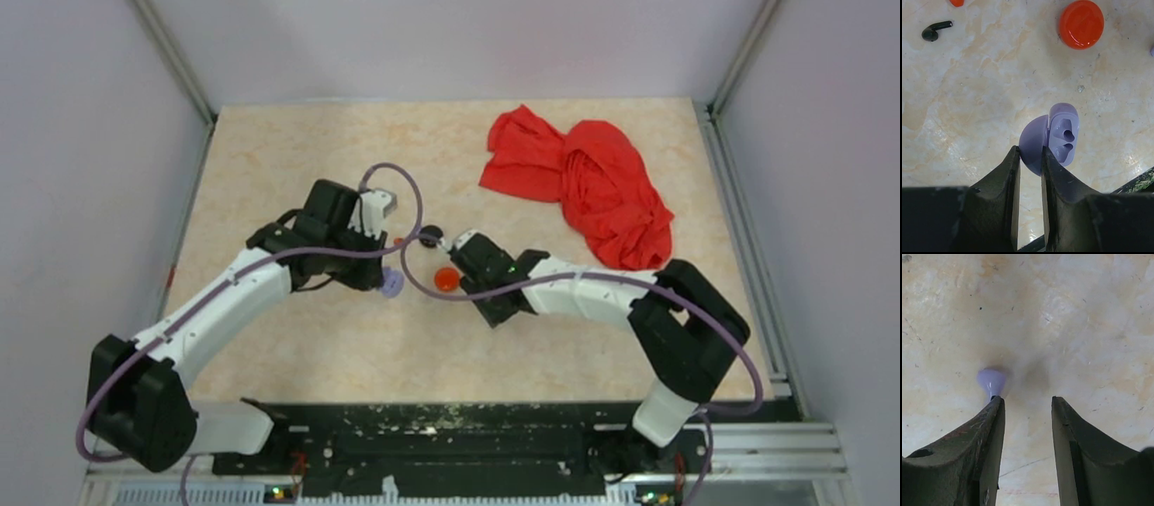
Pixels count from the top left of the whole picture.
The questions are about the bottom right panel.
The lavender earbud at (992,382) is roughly 0.6 inches across.
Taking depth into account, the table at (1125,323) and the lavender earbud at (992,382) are 3.3 inches apart.
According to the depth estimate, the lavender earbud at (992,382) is 6.1 inches from the camera.
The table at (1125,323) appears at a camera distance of 6.1 inches.
